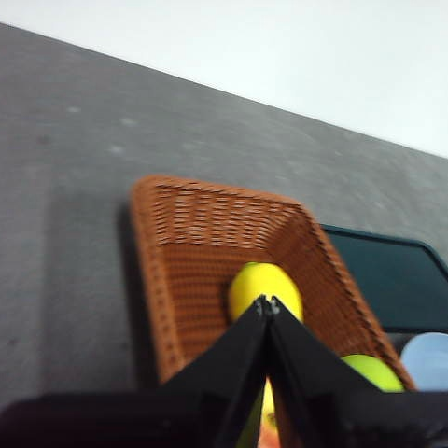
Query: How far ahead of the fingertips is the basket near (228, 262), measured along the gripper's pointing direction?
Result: 26.7 centimeters
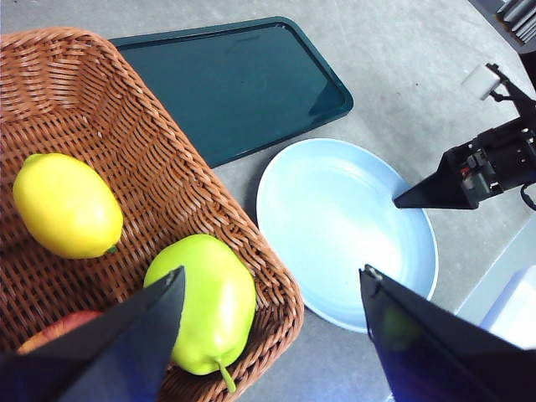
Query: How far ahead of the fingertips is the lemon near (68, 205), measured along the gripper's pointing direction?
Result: 10.4 centimeters
